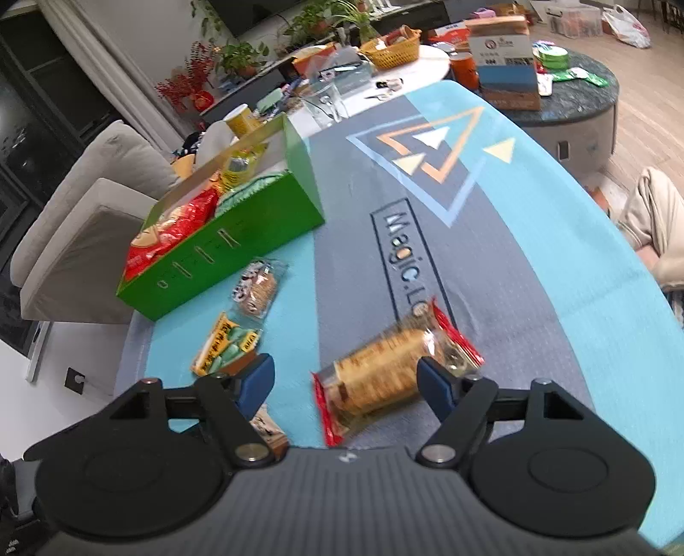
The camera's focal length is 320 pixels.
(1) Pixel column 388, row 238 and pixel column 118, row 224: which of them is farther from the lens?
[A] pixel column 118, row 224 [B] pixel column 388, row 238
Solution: [A] pixel column 118, row 224
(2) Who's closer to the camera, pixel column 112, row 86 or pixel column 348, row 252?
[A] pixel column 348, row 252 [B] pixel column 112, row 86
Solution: [A] pixel column 348, row 252
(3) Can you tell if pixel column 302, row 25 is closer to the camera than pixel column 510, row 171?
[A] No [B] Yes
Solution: [A] No
